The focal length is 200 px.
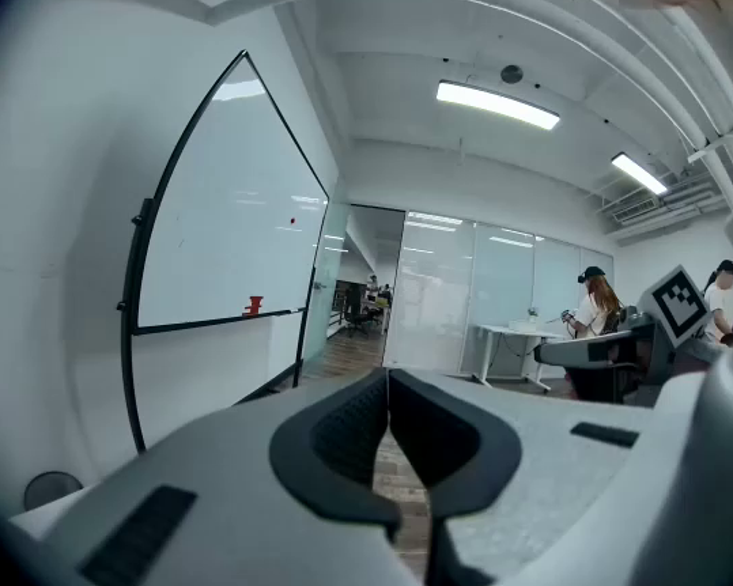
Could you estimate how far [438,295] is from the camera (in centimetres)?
287.5

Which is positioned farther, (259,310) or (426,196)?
(426,196)

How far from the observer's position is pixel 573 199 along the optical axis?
8.215 ft

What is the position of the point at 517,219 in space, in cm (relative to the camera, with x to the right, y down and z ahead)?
(243.2, -115.5, 267.5)

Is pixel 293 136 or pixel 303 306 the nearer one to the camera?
pixel 293 136

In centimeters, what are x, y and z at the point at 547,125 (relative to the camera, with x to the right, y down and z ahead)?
(169.6, -156.1, 113.2)

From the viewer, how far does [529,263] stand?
8.848ft

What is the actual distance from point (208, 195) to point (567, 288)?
4.50 m

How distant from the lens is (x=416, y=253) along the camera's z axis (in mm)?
2899

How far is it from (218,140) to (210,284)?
0.47m

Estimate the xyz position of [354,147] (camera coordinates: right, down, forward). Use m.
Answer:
(-0.247, -2.414, 2.940)

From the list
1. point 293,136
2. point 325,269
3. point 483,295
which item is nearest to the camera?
point 293,136

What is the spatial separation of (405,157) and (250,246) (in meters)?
3.07

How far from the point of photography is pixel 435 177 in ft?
9.20

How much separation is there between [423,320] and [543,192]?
3.12 m

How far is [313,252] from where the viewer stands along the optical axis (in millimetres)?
1486

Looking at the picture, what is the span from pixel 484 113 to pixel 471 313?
2809 millimetres

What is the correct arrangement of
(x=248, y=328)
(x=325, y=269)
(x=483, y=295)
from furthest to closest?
(x=483, y=295)
(x=325, y=269)
(x=248, y=328)

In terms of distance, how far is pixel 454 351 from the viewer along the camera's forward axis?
112.45 inches

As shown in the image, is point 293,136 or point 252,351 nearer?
point 293,136

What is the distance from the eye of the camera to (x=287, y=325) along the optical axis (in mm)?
1928

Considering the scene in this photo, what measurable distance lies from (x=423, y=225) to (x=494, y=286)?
4.719 ft

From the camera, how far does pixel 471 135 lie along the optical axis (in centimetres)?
223.6
